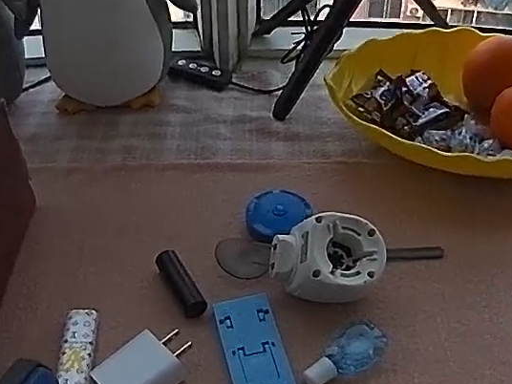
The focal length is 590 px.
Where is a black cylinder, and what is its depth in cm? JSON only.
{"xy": [181, 283], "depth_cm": 38.3}
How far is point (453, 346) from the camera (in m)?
0.370
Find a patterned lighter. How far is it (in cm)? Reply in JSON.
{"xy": [77, 364], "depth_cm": 33.6}
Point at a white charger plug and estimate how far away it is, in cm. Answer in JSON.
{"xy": [139, 373], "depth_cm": 32.1}
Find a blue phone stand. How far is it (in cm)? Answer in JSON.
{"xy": [252, 352], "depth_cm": 35.7}
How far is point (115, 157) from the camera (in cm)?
50.0
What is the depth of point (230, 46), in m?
0.595
